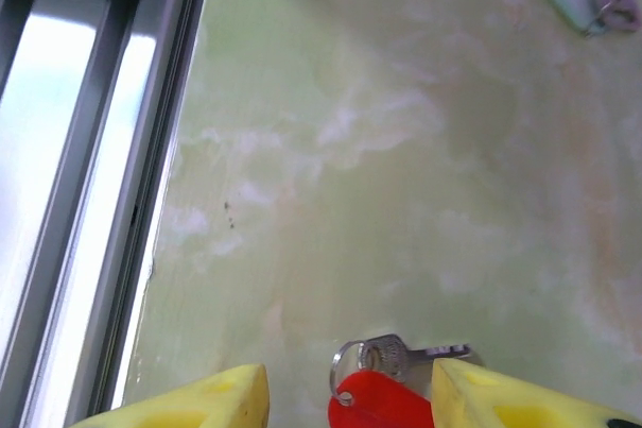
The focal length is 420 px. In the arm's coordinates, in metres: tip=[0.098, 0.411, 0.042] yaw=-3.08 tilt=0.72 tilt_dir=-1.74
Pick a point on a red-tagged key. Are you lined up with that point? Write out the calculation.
Red-tagged key: at (383, 418)
Spot straight below the gripper: (331, 370)
Gap right in the picture ~ 0.014 m
Gap up in the picture ~ -0.013 m
Picture right, in the arm's axes = (cos(yaw), sin(yaw)) = (cos(-3.08), sin(-3.08)) = (-0.998, -0.062)
Picture up, in the arm's axes = (-sin(yaw), cos(yaw)) = (0.062, -0.998)
Move = gap right * picture right + gap up * picture up = 0.014 * (-0.998, -0.062) + (-0.013) * (0.062, -0.998) = (-0.015, 0.012) m
New position = tip + move = (0.098, 0.411) + (-0.015, 0.012) = (0.083, 0.423) m
Distance to move = sqrt((-0.015)**2 + 0.012**2) = 0.019 m
Lined up (within 0.02 m)? 0.019 < 0.02, so yes
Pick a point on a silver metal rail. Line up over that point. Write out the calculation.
Silver metal rail: at (97, 176)
Spot straight below the gripper: (331, 370)
Gap right in the picture ~ -0.069 m
Gap up in the picture ~ 0.057 m
Picture right, in the arm's axes = (cos(yaw), sin(yaw)) = (cos(-3.08), sin(-3.08)) = (-0.998, -0.062)
Picture up, in the arm's axes = (-sin(yaw), cos(yaw)) = (0.062, -0.998)
Move = gap right * picture right + gap up * picture up = -0.069 * (-0.998, -0.062) + 0.057 * (0.062, -0.998) = (0.072, -0.053) m
New position = tip + move = (0.098, 0.411) + (0.072, -0.053) = (0.170, 0.358) m
Distance to move = sqrt(0.072**2 + (-0.053)**2) = 0.089 m
Lined up before moving (within 0.02 m)? 0.089 >= 0.02, so no
